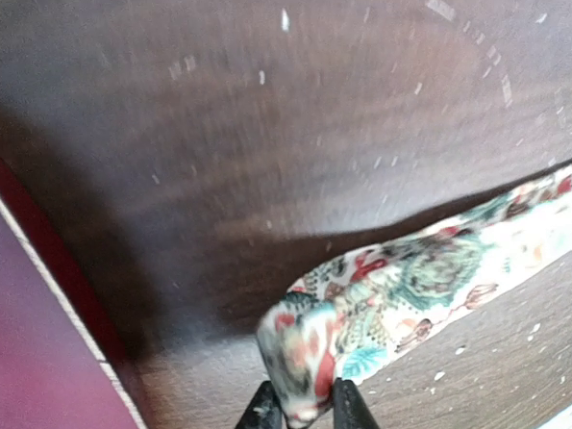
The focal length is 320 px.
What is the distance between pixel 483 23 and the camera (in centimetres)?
9.9

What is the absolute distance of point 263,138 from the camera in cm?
10.3

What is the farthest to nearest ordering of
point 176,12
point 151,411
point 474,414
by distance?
point 474,414, point 151,411, point 176,12

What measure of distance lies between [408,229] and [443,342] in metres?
0.061

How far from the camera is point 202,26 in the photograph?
0.304 feet

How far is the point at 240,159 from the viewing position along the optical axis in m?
0.103

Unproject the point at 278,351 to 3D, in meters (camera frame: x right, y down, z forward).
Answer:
(-0.003, 0.040, 0.089)

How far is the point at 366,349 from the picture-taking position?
0.098 m

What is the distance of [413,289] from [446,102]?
69mm

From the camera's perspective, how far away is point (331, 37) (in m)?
0.097

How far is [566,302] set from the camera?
13.4 cm

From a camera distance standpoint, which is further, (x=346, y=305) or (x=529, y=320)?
(x=529, y=320)

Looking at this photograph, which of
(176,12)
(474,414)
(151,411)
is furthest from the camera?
(474,414)

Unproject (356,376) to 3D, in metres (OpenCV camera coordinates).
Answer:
(0.023, 0.054, 0.097)

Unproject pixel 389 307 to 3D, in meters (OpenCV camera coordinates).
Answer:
(0.035, 0.031, 0.102)

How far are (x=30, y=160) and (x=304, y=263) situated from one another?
0.111 m

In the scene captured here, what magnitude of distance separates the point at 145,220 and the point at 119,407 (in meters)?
0.091

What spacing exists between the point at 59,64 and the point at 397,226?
0.454ft

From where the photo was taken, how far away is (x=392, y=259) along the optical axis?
108mm

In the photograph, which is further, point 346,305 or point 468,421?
point 468,421

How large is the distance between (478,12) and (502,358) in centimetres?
17.0

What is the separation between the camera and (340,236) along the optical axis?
4.40 inches

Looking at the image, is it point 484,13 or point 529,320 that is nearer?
point 484,13
